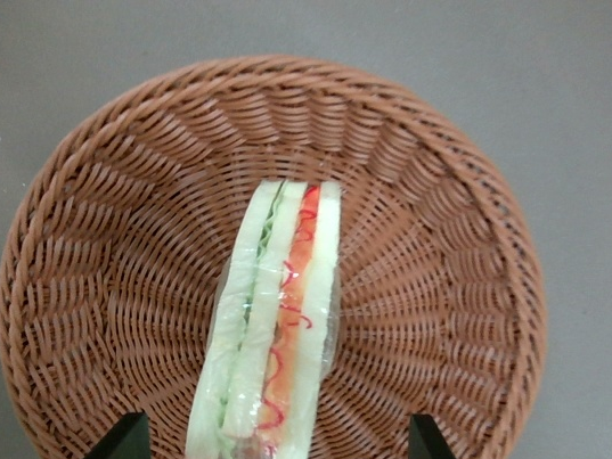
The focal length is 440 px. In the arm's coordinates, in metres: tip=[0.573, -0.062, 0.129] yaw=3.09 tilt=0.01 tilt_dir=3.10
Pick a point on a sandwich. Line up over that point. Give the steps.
Sandwich: pixel (272, 343)
Going straight down, the gripper lands at: (284, 408)
Error right in the picture ≈ -0.005 m
Error up in the picture ≈ 0.021 m
Picture right, in the arm's axes = (cos(yaw), sin(yaw)) = (cos(3.09), sin(3.09)) = (-0.999, 0.052)
Picture up, in the arm's axes = (-sin(yaw), cos(yaw)) = (-0.052, -0.999)
Move = error right × picture right + error up × picture up = -0.005 × (-0.999, 0.052) + 0.021 × (-0.052, -0.999) = (0.004, -0.021) m
Goal = tip + move = (0.573, -0.062) + (0.004, -0.021) = (0.577, -0.083) m
Length of the move = √(0.004² + (-0.021)²) = 0.021 m
Lined up before the move (within 0.02 m)? 0.021 ≥ 0.02, so no
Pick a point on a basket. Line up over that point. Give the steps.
Basket: pixel (95, 284)
Going straight down, the gripper lands at: (284, 408)
Error right in the picture ≈ -0.121 m
Error up in the picture ≈ 0.032 m
Picture right, in the arm's axes = (cos(yaw), sin(yaw)) = (cos(3.09), sin(3.09)) = (-0.999, 0.052)
Picture up, in the arm's axes = (-sin(yaw), cos(yaw)) = (-0.052, -0.999)
Move = error right × picture right + error up × picture up = -0.121 × (-0.999, 0.052) + 0.032 × (-0.052, -0.999) = (0.119, -0.038) m
Goal = tip + move = (0.573, -0.062) + (0.119, -0.038) = (0.692, -0.100) m
Length of the move = √(0.119² + (-0.038)²) = 0.125 m
Lined up before the move (within 0.02 m)? 0.125 ≥ 0.02, so no
